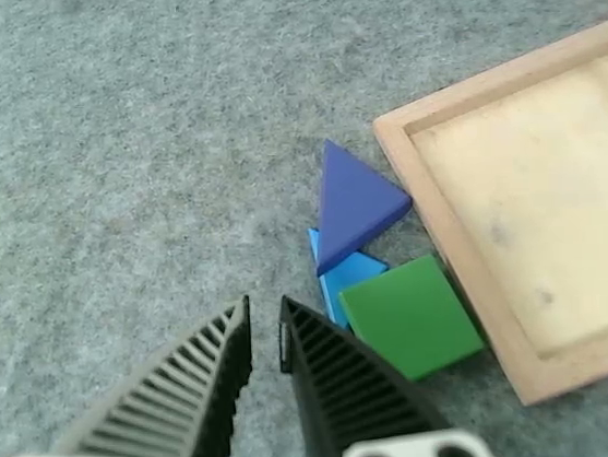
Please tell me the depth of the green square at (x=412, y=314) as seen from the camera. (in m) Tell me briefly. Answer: Approximately 0.162 m.
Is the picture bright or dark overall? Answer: Bright
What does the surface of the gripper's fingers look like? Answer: The fingers have a row of dark parallel ridges.
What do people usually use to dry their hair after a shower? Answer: A towel or hair dryer
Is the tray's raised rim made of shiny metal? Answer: No, it looks like wood.
